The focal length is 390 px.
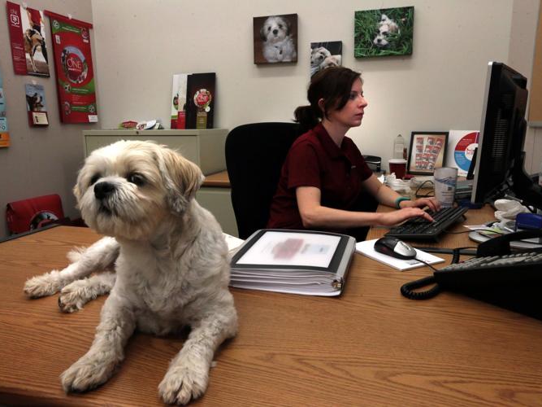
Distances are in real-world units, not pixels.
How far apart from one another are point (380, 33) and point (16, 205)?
2.72 metres

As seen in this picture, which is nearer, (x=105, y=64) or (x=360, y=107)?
(x=360, y=107)

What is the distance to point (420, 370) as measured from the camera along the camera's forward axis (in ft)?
1.91

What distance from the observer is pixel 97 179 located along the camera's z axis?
28.9 inches

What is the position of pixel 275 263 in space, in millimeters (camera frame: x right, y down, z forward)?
(11, 138, 902)

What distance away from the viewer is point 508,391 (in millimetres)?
536

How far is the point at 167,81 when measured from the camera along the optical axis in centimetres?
318

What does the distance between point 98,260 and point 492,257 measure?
0.93 meters

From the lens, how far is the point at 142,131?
2.82m

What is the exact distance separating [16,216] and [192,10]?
1956mm

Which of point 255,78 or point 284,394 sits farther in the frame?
point 255,78

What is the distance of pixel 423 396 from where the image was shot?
528 millimetres

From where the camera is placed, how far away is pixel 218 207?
254 centimetres

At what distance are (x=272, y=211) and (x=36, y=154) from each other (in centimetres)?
208

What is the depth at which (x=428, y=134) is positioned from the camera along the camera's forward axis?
8.73 ft

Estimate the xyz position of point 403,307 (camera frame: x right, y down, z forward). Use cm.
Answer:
(26, 21, 78)

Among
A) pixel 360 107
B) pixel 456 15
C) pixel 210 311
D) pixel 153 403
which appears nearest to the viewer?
pixel 153 403

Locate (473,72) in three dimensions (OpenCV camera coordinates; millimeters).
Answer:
(1317, -849, 2539)

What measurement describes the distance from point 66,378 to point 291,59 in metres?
2.64

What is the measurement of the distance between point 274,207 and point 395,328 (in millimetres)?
1055

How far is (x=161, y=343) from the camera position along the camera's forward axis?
0.68 meters

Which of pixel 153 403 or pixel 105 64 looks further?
pixel 105 64

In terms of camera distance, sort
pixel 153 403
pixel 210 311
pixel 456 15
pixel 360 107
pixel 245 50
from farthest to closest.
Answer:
pixel 245 50 → pixel 456 15 → pixel 360 107 → pixel 210 311 → pixel 153 403
